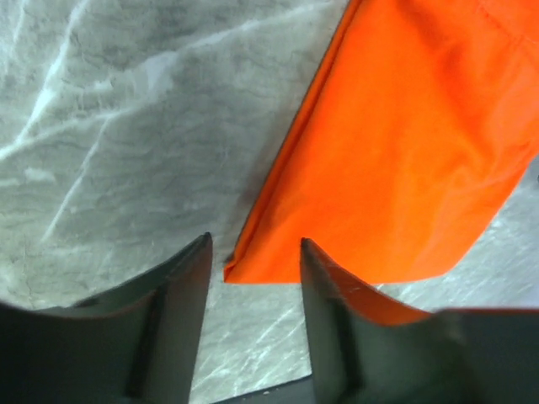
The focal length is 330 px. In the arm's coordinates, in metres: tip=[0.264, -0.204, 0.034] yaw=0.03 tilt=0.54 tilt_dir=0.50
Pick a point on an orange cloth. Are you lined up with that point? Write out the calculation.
Orange cloth: at (410, 142)
Where the gripper would land: (233, 211)
Gap right in the image ≈ 0.098 m
Gap up in the image ≈ 0.025 m
Image right, in the arm's axes = (cos(yaw), sin(yaw)) = (cos(0.03), sin(0.03)) = (1.000, 0.030)
Image up, in the arm's axes = (-sin(yaw), cos(yaw)) = (-0.030, 1.000)
Move = gap right × image right + gap up × image up = 0.098 × (1.000, 0.030) + 0.025 × (-0.030, 1.000) = (0.097, 0.028) m
New position = tip + move = (0.264, -0.204) + (0.097, 0.028) = (0.361, -0.176) m
Distance to move = √(0.097² + 0.028²) = 0.101 m
Lined up (within 0.02 m)? 0.101 ≥ 0.02, so no
